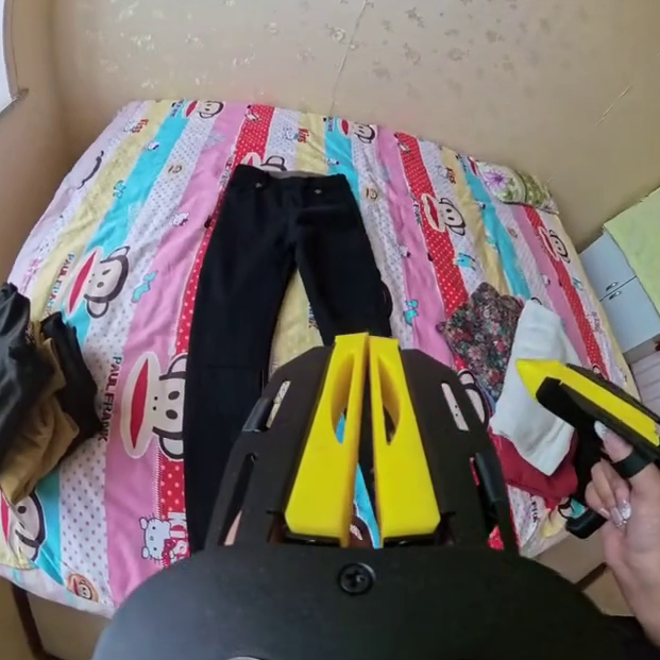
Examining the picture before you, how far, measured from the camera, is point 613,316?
2.11 m

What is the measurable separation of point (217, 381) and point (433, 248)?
994 mm

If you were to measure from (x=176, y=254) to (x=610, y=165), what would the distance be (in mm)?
3062

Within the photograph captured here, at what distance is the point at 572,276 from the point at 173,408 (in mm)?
2034

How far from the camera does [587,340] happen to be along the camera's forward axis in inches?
45.57

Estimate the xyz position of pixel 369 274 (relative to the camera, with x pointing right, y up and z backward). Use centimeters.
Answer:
(13.2, 19.0, -100.9)

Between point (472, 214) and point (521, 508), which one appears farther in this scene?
point (472, 214)

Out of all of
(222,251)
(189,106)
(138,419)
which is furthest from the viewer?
(189,106)

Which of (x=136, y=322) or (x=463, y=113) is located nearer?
(x=136, y=322)

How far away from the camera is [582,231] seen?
222.7cm

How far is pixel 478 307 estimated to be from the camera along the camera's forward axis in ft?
3.26

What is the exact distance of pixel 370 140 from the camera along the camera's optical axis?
1.51m

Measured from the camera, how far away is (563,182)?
1793 millimetres

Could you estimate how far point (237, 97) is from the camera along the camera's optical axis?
1433mm

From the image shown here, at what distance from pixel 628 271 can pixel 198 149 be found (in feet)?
11.66

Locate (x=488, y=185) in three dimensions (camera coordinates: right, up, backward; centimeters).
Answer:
(98.4, 94.6, -161.5)

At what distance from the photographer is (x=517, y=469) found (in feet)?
2.40

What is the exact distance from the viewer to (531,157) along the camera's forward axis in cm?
166.8

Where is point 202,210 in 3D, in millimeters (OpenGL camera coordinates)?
(-483, 441, -1028)

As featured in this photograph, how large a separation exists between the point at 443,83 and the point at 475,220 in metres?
0.89

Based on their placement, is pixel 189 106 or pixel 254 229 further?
pixel 189 106

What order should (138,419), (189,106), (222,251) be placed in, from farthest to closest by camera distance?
(189,106), (222,251), (138,419)

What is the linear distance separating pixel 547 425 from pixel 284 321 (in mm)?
846
